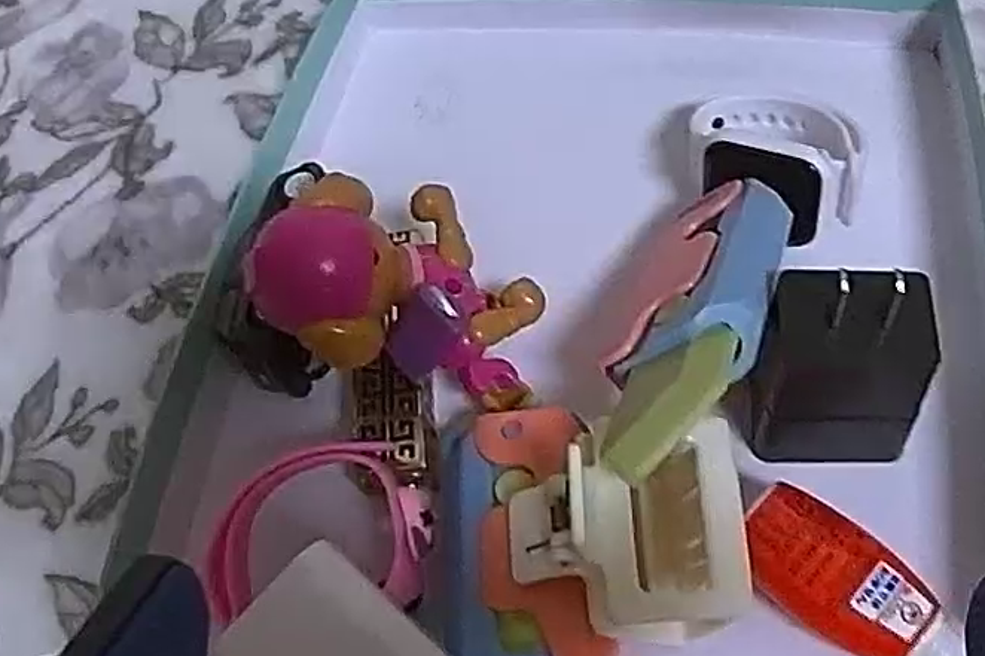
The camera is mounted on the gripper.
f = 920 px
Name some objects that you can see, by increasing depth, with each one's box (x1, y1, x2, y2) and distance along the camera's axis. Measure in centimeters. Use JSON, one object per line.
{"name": "toy figure", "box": [243, 174, 545, 408], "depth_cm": 21.6}
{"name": "pink bracelet", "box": [201, 442, 433, 626], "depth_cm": 21.8}

